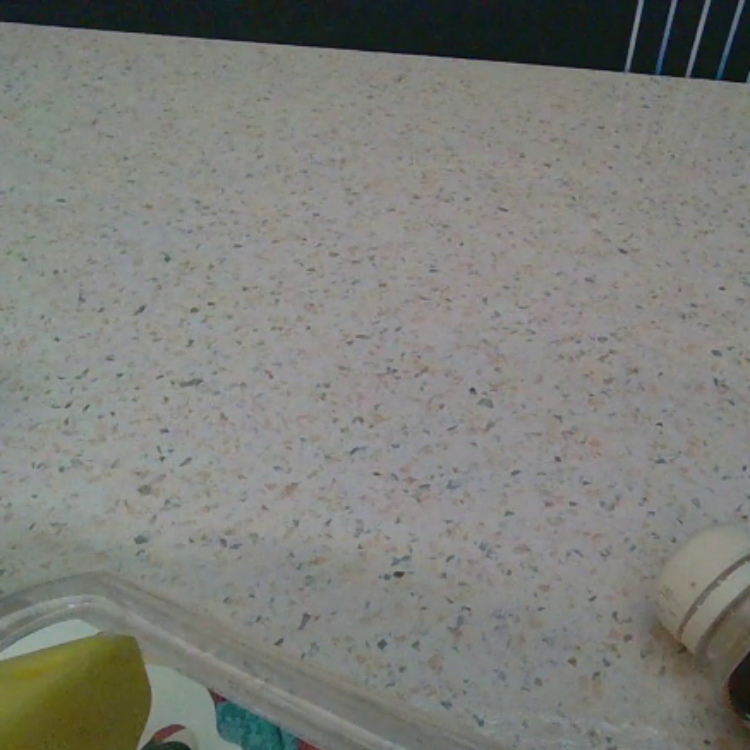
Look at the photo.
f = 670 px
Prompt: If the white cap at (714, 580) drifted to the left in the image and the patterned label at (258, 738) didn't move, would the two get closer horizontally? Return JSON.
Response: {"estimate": "yes"}

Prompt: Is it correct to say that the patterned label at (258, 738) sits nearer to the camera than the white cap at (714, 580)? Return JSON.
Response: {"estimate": "yes"}

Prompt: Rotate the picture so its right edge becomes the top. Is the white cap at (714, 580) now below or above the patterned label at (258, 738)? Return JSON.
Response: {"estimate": "above"}

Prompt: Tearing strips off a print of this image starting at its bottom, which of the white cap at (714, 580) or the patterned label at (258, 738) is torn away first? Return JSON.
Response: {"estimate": "the patterned label"}

